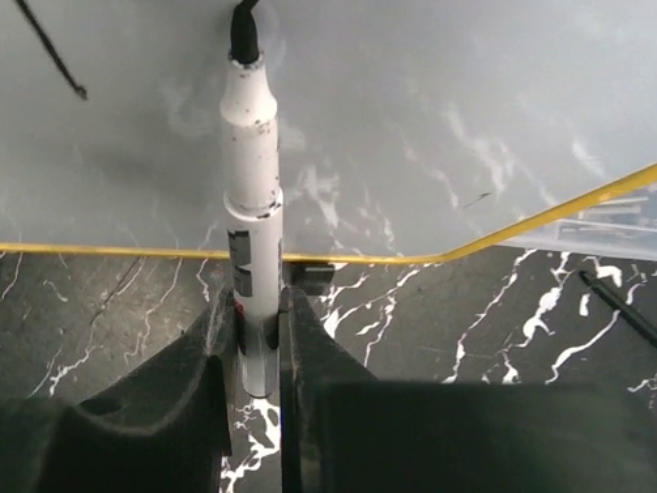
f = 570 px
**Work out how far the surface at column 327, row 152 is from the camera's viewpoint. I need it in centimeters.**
11.9 centimeters

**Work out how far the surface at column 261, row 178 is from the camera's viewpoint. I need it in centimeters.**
9.6 centimeters

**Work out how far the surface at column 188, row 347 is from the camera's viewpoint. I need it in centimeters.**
9.9 centimeters

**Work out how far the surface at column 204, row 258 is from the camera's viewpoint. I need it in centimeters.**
25.5 centimeters

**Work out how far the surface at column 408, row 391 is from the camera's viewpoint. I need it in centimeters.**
3.5 centimeters

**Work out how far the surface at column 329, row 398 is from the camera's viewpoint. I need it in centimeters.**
3.4 centimeters

